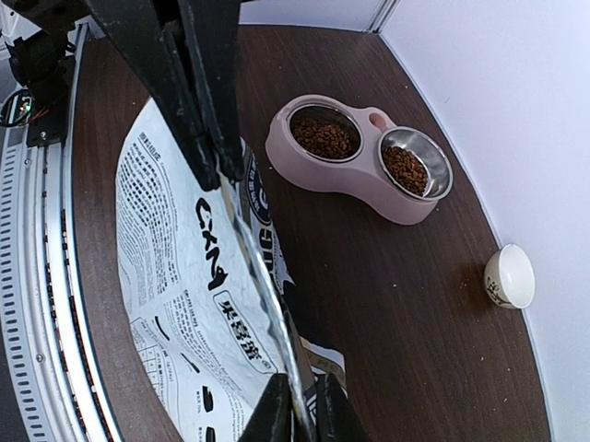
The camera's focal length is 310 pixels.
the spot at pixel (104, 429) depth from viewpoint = 0.256 m
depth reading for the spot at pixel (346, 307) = 0.407 m
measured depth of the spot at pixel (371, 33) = 0.710 m
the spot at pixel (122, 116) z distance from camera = 0.412 m
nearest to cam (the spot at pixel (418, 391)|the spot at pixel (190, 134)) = The spot at pixel (190, 134)
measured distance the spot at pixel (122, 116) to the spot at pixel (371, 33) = 0.641 m
